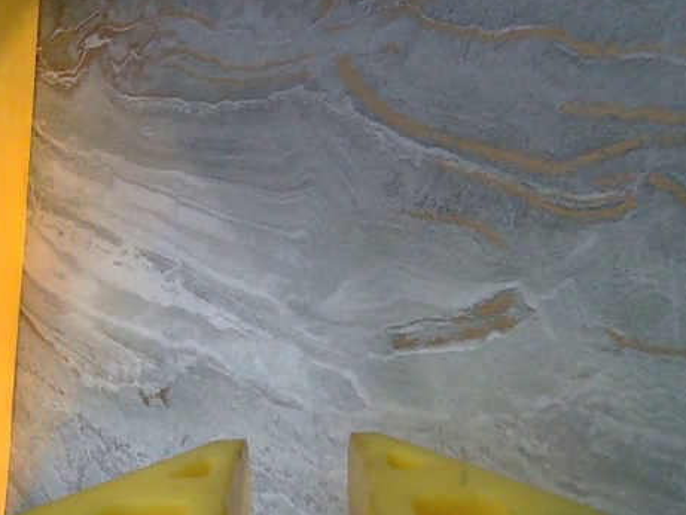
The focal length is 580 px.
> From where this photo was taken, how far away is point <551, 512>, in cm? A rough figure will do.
About 7 cm
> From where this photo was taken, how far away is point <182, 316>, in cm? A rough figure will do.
About 13 cm
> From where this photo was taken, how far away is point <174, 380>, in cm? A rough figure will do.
About 14 cm
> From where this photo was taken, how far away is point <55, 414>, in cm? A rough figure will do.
About 17 cm
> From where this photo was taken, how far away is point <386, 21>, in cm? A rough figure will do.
About 10 cm
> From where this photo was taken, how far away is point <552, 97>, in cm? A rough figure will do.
About 8 cm
